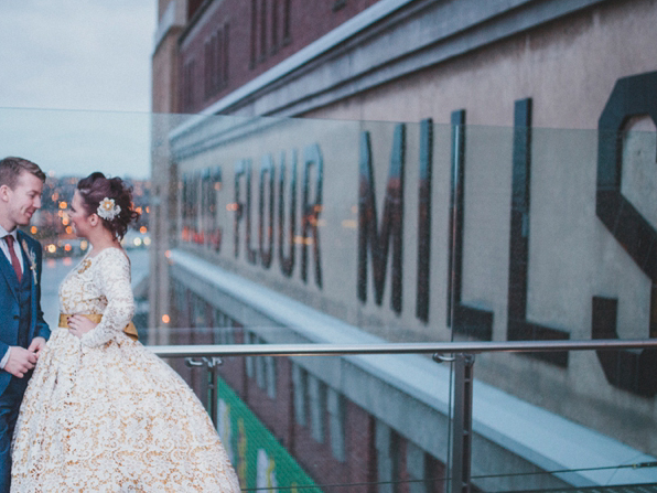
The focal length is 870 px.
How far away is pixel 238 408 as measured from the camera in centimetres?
563

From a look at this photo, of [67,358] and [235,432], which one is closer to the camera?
[67,358]

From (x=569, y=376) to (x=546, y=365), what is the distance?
1.05 feet

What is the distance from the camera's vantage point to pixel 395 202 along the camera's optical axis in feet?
25.9

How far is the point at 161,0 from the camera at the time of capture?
4955cm

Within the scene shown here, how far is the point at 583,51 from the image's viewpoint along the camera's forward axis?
8.20m

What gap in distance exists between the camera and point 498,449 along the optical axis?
7.66m

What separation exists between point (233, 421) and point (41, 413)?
2.02m

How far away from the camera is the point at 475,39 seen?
1013cm

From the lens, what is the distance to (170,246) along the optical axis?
22.6ft

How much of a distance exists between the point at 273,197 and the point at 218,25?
23573 mm

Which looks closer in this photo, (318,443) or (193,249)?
(318,443)

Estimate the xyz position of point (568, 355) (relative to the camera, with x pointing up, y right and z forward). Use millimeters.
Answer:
(-920, 2017, 7337)

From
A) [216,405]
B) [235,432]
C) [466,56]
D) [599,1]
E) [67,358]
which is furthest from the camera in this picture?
[466,56]

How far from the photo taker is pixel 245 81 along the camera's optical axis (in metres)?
25.5

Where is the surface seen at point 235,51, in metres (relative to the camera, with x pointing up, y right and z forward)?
(6.08, -2.92, 27.40)

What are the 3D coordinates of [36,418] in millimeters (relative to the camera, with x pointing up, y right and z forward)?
(-667, -1131, 3332)

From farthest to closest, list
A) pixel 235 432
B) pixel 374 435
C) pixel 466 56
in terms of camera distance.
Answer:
pixel 466 56 → pixel 374 435 → pixel 235 432

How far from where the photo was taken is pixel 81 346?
3428 mm

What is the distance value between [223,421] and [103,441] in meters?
1.40

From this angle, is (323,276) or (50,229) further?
(323,276)

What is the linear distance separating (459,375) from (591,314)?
284 centimetres

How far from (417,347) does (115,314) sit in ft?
5.25
